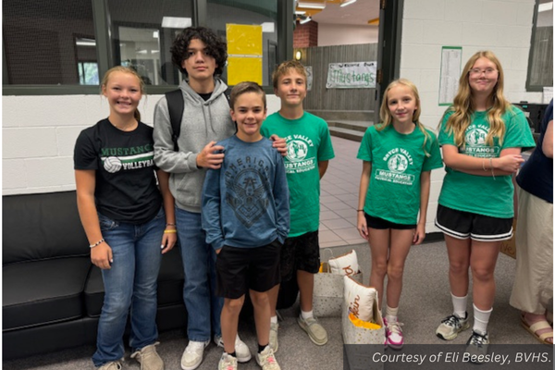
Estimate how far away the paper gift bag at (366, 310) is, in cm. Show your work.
Edges: (350, 277), (350, 344)
Actual size ≈ 31.3 cm
Size in pixels = 344 − 277 = 67 px
Focal length ≈ 390 px
Distance from the camera = focal length × actual size / size in pixels = 390 × 31.3 / 67 = 182.2 cm
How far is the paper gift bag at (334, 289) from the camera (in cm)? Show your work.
Edges: (325, 262), (325, 317)
Actual size ≈ 31.6 cm
Size in pixels = 317 − 262 = 55 px
Distance from the camera = focal length × actual size / size in pixels = 390 × 31.6 / 55 = 224.1 cm
